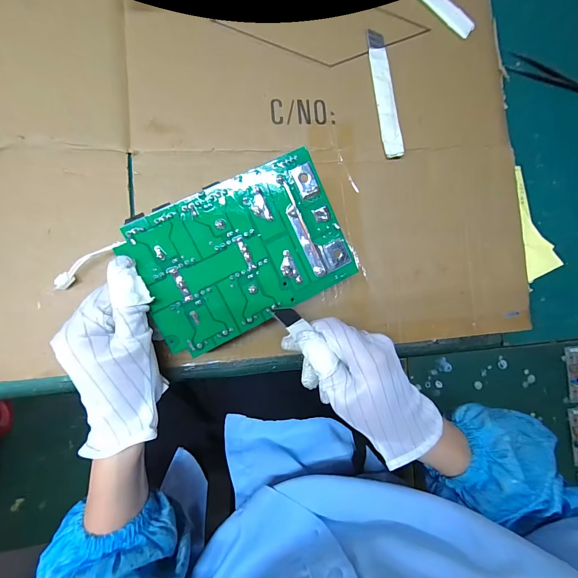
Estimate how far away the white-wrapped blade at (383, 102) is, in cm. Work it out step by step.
Edge pixels: (371, 29), (394, 159)
Actual span ~ 13.6 cm
Span in the image = sqrt((394 - 371)**2 + (159 - 29)**2) = 132 px
Focal length ~ 320 px
Distance from the camera = focal length * actual span / span in the image = 320 * 13.6 / 132 = 33.0 cm
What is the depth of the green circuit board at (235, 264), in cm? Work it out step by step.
Edge pixels: (150, 315), (343, 232)
Actual span ~ 16.5 cm
Span in the image = sqrt((343 - 150)**2 + (315 - 232)**2) = 210 px
Distance from the camera = focal length * actual span / span in the image = 320 * 16.5 / 210 = 25.1 cm
